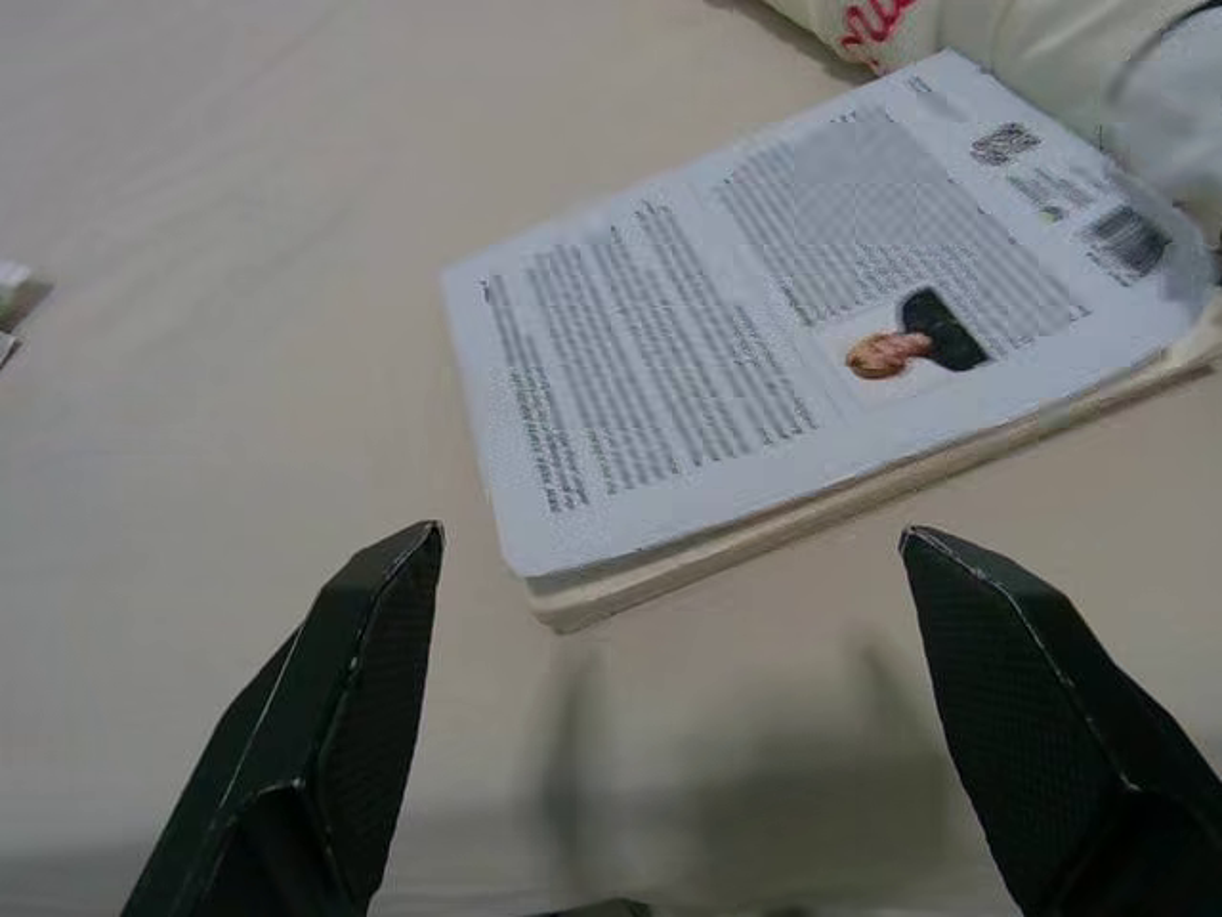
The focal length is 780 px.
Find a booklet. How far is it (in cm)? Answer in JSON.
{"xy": [802, 327], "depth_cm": 23.1}
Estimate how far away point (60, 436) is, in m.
0.312
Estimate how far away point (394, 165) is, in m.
0.361
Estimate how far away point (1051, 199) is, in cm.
22.8
